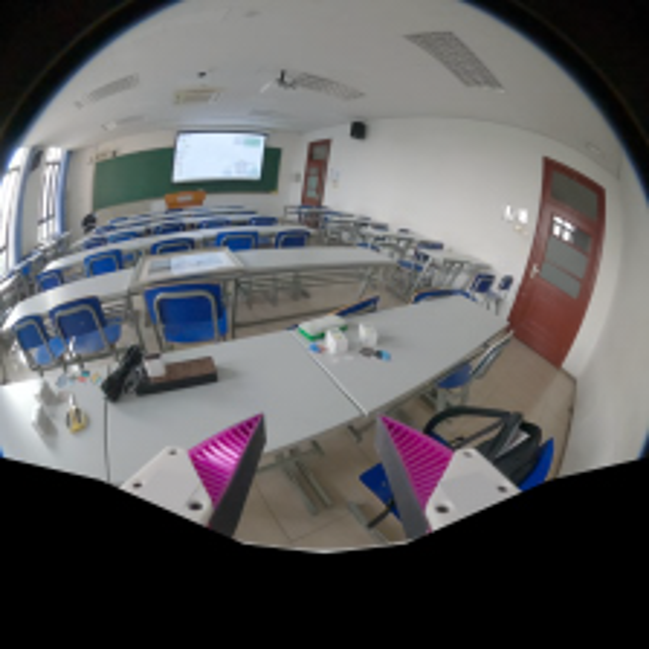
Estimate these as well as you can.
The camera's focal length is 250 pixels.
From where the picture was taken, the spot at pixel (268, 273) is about 1.341 m away.
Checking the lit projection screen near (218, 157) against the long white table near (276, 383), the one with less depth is the long white table.
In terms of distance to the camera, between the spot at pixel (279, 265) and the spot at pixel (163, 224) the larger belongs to the spot at pixel (163, 224).
